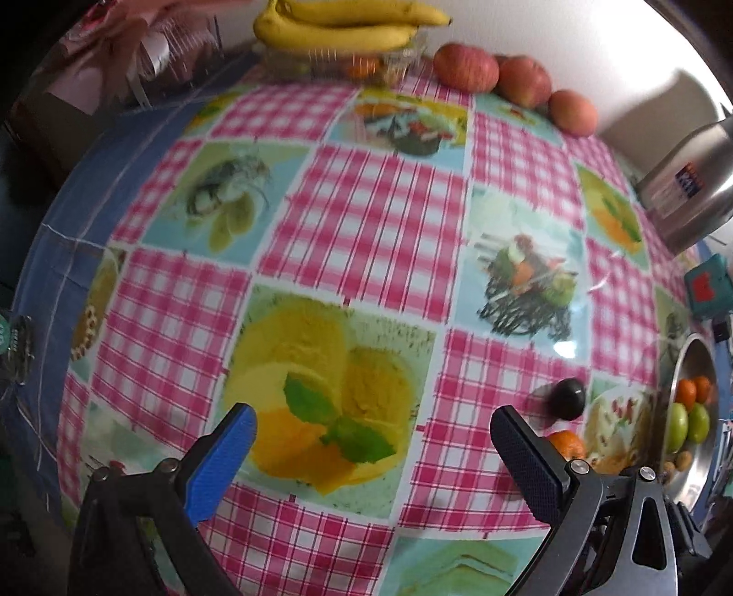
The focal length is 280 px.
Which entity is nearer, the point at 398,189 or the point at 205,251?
the point at 205,251

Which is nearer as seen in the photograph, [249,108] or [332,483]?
[332,483]

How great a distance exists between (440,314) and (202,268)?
0.16 metres

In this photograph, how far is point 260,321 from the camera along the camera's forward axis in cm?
15.6

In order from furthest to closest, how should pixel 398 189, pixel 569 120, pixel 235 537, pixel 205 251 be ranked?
pixel 569 120, pixel 398 189, pixel 205 251, pixel 235 537

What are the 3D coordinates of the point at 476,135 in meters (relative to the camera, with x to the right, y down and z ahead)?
(0.099, -0.177, 0.208)

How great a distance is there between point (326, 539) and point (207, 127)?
1.178 feet

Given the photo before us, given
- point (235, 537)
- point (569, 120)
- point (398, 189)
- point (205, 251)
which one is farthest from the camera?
point (569, 120)

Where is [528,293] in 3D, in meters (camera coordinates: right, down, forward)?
(0.109, -0.020, 0.173)

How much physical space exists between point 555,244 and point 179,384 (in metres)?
0.29

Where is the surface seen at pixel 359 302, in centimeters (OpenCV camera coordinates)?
(-0.7, -1.2, 16.3)

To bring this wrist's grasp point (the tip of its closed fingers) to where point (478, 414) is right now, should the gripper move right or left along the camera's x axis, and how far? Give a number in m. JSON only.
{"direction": "right", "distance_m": 0.063}

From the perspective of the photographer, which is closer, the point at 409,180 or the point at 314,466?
the point at 314,466

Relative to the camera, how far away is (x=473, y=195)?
18.9 cm

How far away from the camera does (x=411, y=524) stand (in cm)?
13.2

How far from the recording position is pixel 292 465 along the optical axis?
0.451ft

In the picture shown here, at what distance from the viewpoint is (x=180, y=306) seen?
15.5 cm

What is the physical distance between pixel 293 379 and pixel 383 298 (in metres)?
0.07

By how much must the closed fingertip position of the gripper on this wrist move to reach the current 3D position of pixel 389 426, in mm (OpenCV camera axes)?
(10, 22, 16)

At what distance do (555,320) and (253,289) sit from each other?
204mm

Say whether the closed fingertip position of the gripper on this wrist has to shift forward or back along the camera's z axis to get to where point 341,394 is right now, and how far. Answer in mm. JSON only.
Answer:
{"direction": "forward", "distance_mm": 19}

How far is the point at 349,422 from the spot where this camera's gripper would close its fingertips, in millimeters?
27

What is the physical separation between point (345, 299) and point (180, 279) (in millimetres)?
116

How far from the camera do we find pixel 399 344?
159 mm

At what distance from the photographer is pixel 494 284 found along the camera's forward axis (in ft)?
0.57

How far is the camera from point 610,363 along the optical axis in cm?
16.4

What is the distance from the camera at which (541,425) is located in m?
0.15
